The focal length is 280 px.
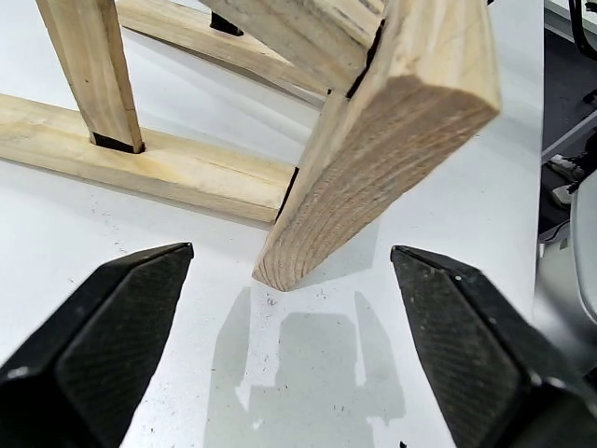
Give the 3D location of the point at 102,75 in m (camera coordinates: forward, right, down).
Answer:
(0.121, -0.084, -0.070)

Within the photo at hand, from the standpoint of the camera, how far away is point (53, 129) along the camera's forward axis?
15.7 cm

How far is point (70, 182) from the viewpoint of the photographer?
0.548ft

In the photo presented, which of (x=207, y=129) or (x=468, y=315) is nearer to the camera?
(x=468, y=315)

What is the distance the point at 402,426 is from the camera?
0.493ft

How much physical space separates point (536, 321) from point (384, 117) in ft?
0.777

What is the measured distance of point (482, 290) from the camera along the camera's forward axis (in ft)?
0.202

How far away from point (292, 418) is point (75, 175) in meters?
0.182

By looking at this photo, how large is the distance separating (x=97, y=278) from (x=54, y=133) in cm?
14.5

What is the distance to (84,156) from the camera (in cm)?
15.4

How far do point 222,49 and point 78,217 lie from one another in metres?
0.169

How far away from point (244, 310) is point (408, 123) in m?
0.129

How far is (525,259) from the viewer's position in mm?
232

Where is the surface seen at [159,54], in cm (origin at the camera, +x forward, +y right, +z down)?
(23.6, -11.6, -15.3)

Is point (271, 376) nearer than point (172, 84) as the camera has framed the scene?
Yes

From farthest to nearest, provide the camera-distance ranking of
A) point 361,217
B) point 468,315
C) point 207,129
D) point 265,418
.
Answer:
point 207,129
point 265,418
point 361,217
point 468,315

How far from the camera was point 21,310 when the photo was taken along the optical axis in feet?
0.445

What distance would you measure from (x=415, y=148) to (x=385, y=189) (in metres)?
0.016

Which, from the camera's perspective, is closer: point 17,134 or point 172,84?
point 17,134

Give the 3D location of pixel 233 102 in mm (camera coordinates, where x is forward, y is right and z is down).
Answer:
(231, -52, -111)

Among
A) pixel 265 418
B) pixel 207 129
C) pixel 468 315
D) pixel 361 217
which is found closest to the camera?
pixel 468 315

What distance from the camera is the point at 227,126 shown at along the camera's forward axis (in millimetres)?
216

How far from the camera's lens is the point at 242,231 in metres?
0.178
